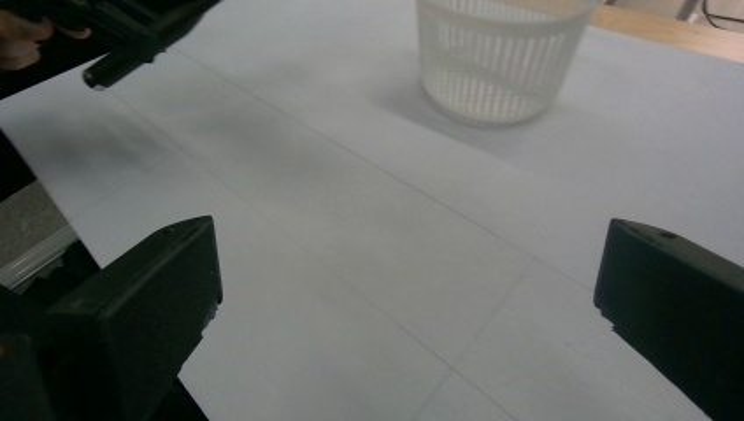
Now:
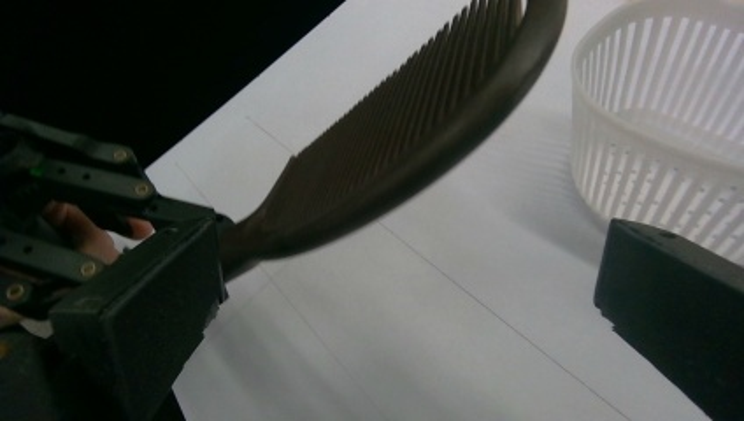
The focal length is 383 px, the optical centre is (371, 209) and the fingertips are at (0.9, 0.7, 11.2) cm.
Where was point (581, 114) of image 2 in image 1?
[426, 19]
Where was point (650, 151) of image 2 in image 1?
[478, 27]
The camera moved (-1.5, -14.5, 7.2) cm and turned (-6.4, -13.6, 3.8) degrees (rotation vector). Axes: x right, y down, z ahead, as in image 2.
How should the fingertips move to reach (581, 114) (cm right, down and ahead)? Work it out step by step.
In image 1: (426, 19)
Lens distortion: small
Without the rotation = (426, 19) rotated by (6.4, 13.6, -3.8) degrees = (515, -60)
Shift in y = -60 - 114 = -174 px
Pixels from centre = -60 - 209 = -269 px
Depth = (focal length · move down - pixels from centre · move ahead) / shift = (383 · (-14.5) - (-269) · 7.2) / (-174) = (-5553.5 - (-1936.8)) / (-174) = -3616.7 / (-174) = 20.8 cm
Right of the camera ≈ 11.6 cm
Down from the camera ≈ -5.2 cm
Offset = (right, down, depth) - fingertips = (11.6, -5.2, 20.8) - (0.9, 0.7, 11.2) = (10.7, -5.9, 9.6) cm
Would the fingertips close on that exact spot? no
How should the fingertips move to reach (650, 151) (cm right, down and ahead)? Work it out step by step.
In image 1: (478, 27)
Lens distortion: small
Without the rotation = (478, 27) rotated by (6.4, 13.6, -3.8) degrees = (580, -63)
Shift in y = -63 - 151 = -214 px
Pixels from centre = -63 - 209 = -272 px
Depth = (focal length · move down - pixels from centre · move ahead) / shift = (383 · (-14.5) - (-272) · 7.2) / (-214) = (-5553.5 - (-1958.4)) / (-214) = -3595.1 / (-214) = 16.8 cm
Right of the camera ≈ 12.4 cm
Down from the camera ≈ -2.6 cm
Offset = (right, down, depth) - fingertips = (12.4, -2.6, 16.8) - (0.9, 0.7, 11.2) = (11.5, -3.3, 5.6) cm
Would the fingertips close on that exact spot? no
